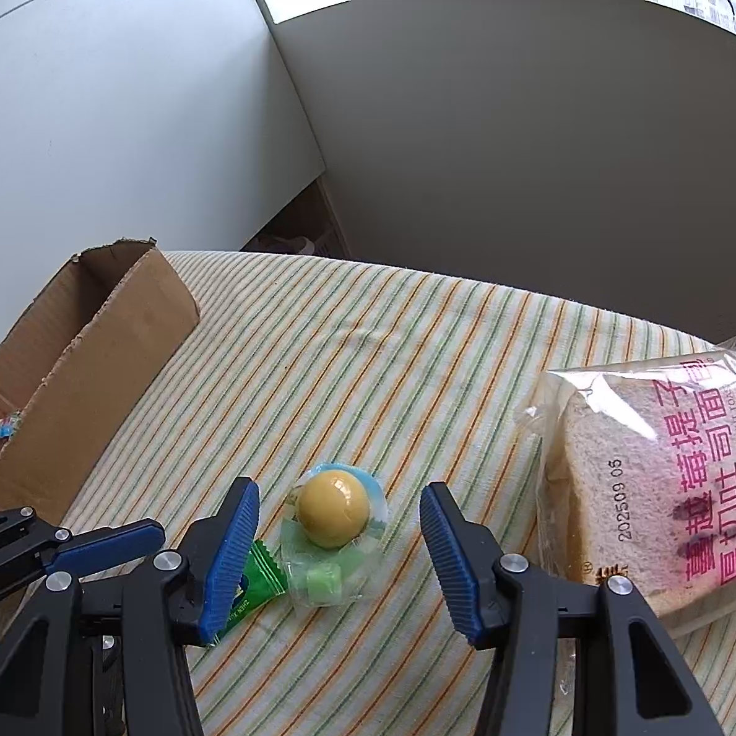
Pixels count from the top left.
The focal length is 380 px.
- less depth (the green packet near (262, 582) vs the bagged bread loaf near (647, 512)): bagged bread loaf
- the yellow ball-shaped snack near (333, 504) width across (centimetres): 2.6
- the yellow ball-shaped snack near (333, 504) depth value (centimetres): 12.9
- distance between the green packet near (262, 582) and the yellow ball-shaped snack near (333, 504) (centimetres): 4.3
